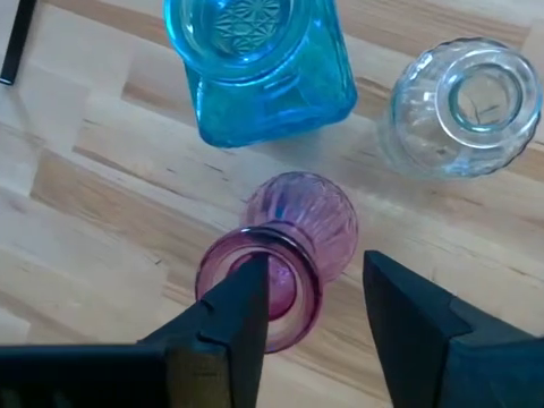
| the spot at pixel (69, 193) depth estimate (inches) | 10.5 |
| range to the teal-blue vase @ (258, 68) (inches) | 4.4 |
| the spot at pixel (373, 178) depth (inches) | 9.1 |
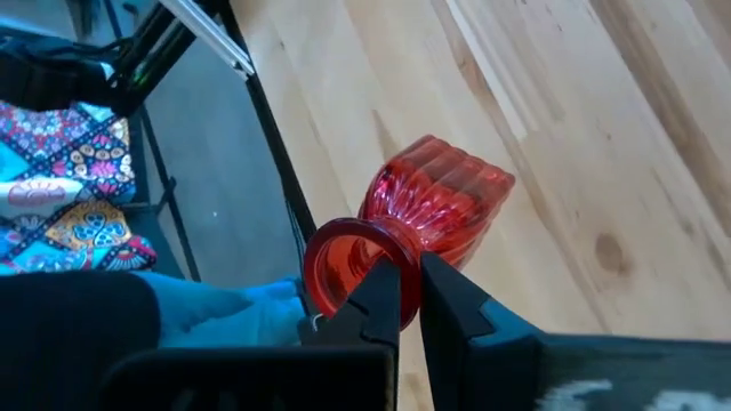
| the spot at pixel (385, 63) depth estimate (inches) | 14.3 |
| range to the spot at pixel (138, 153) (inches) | 82.6 |
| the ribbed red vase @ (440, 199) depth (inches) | 5.3 |
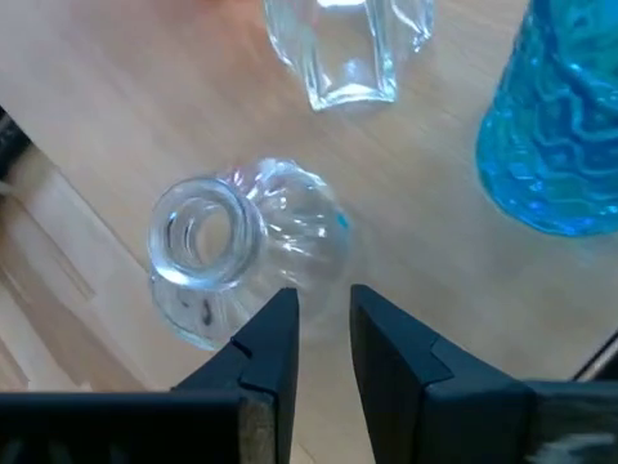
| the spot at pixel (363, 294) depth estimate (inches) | 4.0 |
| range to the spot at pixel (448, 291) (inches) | 6.1 |
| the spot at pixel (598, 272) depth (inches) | 5.8 |
